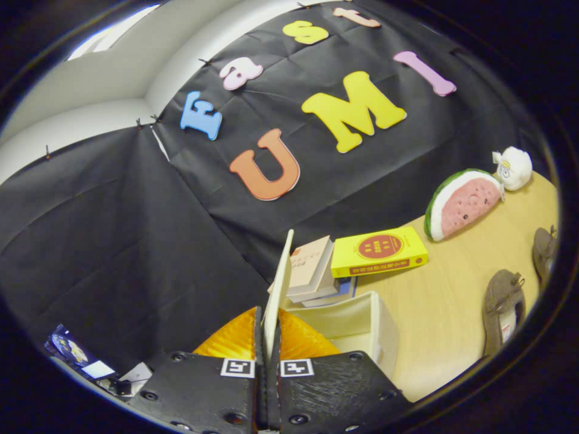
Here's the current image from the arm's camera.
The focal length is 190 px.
Prompt: Out of the surface at (234, 91) and the surface at (295, 301), which is closer in?
Response: The surface at (295, 301).

Prompt: How far into the scene is the yellow book at (379, 252), counting from the camera?
Response: About 18.6 in.

Prompt: What distance separates the surface at (301, 296) from the camera?
Response: About 20.4 in.

Prompt: I need the actual distance from the yellow book at (379, 252) to the surface at (258, 260), not the on-screen one.
Response: About 27.6 in.

Prompt: Measure how much further back the surface at (255, 114) is relative to the surface at (422, 237).
Response: About 10.1 in.

Prompt: Do you think the surface at (321, 314) or the surface at (258, 260) is closer to the camera?
Response: The surface at (321, 314).

Prompt: how far the surface at (255, 114) from the surface at (295, 301)
Response: About 34.7 in.

